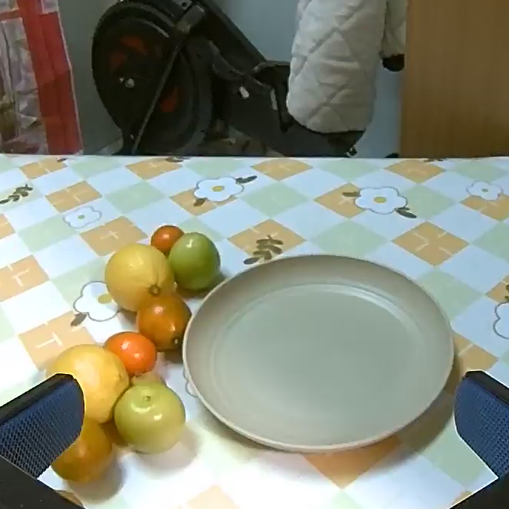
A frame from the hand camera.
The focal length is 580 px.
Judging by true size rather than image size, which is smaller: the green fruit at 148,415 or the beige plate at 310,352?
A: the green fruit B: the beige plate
A
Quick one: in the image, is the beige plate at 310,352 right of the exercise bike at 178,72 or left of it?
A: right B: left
A
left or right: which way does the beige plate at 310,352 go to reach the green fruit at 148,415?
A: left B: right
A
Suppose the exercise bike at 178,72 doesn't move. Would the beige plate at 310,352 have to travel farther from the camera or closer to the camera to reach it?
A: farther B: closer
A
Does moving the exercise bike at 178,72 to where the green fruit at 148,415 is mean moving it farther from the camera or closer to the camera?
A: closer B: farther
A
